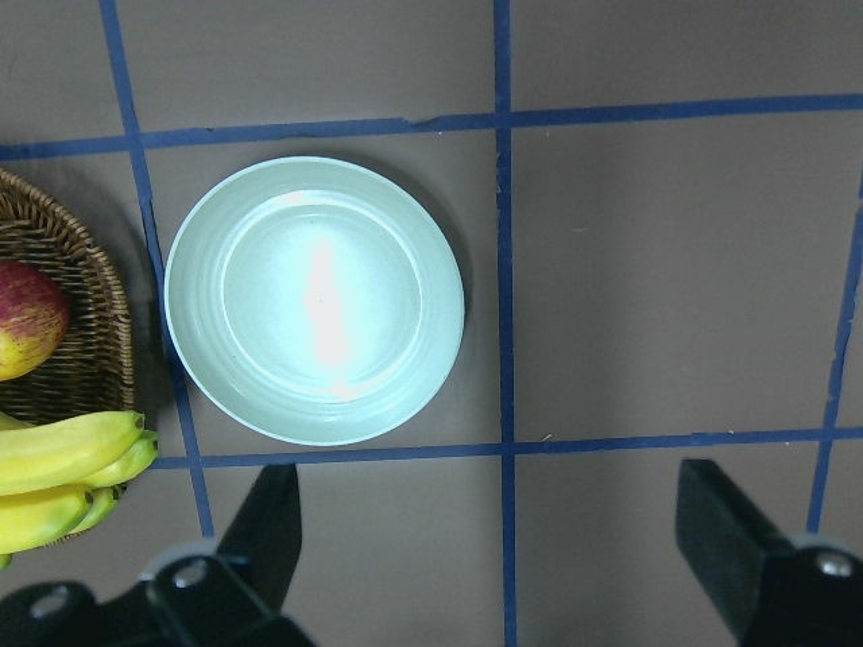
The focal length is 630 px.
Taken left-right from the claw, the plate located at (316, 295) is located 103 millimeters to the left.
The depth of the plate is 428 millimeters.
